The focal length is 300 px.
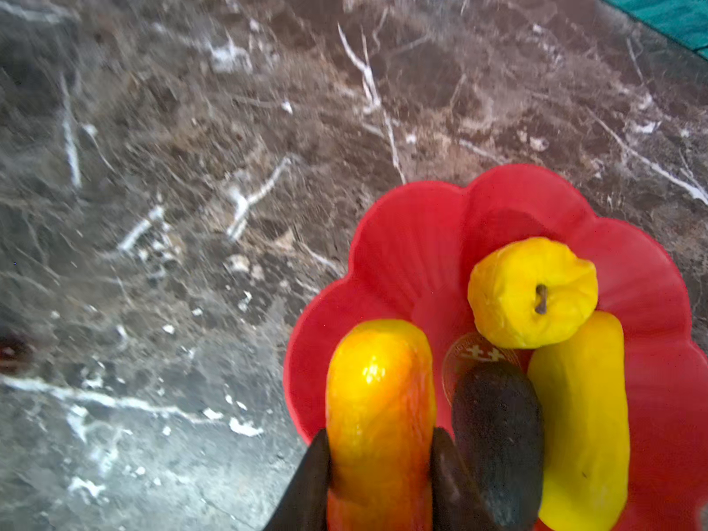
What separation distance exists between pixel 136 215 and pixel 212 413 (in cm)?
13.9

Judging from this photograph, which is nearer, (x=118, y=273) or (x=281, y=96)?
(x=118, y=273)

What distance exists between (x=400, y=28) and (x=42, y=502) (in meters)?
0.400

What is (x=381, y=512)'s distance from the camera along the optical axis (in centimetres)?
7.5

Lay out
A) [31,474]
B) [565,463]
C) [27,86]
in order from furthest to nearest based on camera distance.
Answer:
1. [27,86]
2. [31,474]
3. [565,463]

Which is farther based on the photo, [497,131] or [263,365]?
[497,131]

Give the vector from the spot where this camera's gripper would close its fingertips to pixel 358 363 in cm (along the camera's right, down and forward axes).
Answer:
(-0.6, -2.8, -1.4)

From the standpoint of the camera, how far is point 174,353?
207mm

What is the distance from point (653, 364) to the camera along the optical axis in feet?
0.574

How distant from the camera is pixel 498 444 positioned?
0.155 meters

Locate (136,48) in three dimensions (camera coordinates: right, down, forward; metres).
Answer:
(-0.167, -0.157, 0.251)

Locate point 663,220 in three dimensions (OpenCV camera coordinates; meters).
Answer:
(0.263, -0.036, 0.232)

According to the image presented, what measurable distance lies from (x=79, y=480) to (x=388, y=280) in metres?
0.218

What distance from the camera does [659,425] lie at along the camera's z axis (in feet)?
0.556

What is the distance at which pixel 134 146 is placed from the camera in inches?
9.26

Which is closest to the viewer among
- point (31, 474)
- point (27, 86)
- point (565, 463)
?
point (565, 463)

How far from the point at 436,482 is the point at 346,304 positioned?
10.9cm

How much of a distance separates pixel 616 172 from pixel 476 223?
0.513 feet

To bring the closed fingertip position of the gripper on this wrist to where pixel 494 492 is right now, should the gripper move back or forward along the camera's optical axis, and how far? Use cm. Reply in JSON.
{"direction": "forward", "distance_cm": 6.1}

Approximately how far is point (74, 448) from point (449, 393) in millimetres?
238

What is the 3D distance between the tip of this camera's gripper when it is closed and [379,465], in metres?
0.018

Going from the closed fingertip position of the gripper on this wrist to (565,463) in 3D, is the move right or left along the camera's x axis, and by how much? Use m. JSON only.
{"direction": "right", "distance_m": 0.110}

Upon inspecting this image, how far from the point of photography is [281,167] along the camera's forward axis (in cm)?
23.5

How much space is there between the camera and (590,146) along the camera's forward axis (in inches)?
9.60

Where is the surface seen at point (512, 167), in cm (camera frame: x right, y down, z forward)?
(10.0, -5.7, 18.1)

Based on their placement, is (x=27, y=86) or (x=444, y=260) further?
(x=27, y=86)

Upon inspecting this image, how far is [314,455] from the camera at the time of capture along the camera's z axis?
3.10 inches
